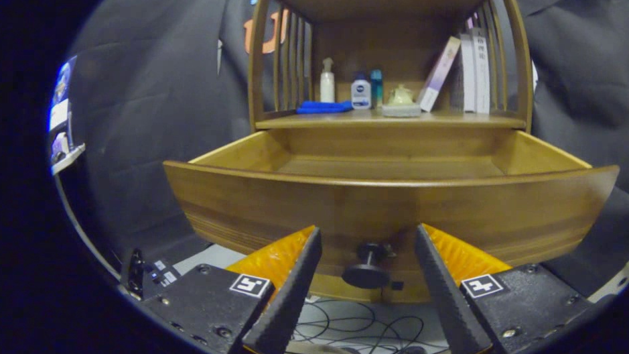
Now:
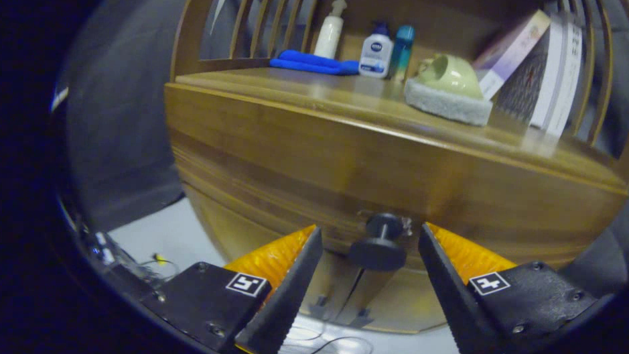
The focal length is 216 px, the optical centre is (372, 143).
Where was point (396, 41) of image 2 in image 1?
[372, 81]
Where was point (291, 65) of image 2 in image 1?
[311, 110]
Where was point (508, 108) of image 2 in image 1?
[454, 106]
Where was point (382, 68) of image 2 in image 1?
[367, 102]
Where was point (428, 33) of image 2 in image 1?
[390, 70]
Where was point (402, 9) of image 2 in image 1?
[369, 55]
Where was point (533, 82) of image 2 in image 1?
[461, 85]
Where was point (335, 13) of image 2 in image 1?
[327, 69]
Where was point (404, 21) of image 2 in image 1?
[373, 65]
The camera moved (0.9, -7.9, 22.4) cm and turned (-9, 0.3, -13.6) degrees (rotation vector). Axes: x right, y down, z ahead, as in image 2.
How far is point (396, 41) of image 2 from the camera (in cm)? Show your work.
Match in image 1: (372, 81)
Lens distortion: too large to triangulate
Depth by eye ≈ 39.1 cm
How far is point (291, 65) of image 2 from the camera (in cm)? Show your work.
Match in image 1: (311, 110)
Lens distortion: too large to triangulate
Depth by eye ≈ 32.1 cm
